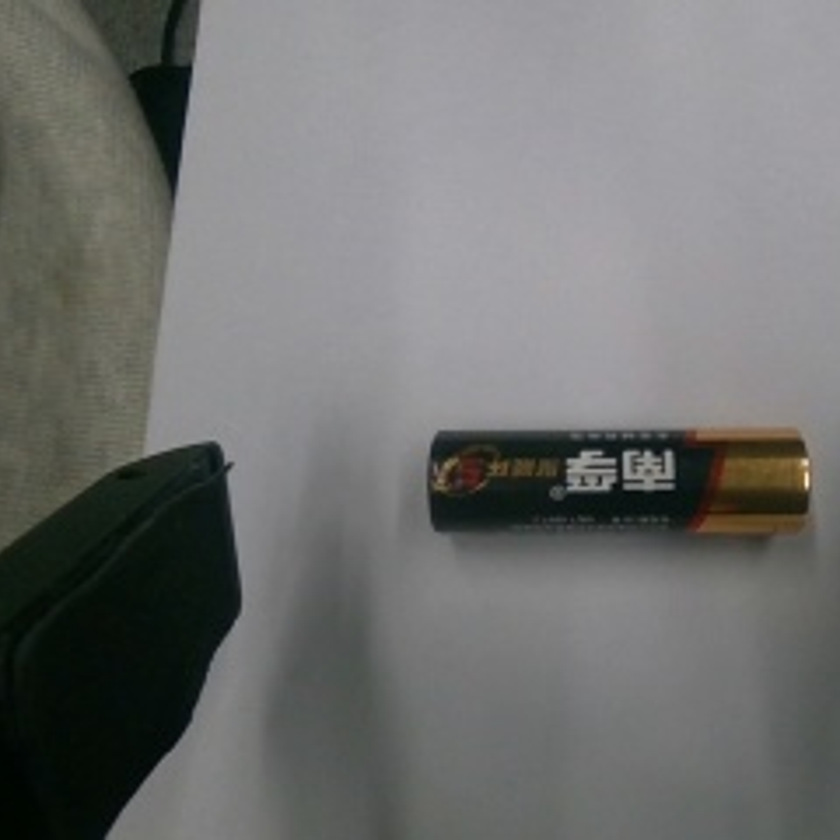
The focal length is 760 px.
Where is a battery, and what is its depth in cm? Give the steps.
Position in the image: (649, 481)
Edges: (428, 481), (810, 481)
Size in the image = 810 − 428 = 382 px
Real size ≈ 4.9 cm
Distance from the camera = focal length × real size ÷ size in the image = 760 × 4.9 ÷ 382 = 9.7 cm
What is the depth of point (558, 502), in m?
0.10
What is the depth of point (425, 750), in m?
0.10
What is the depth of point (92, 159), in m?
0.18
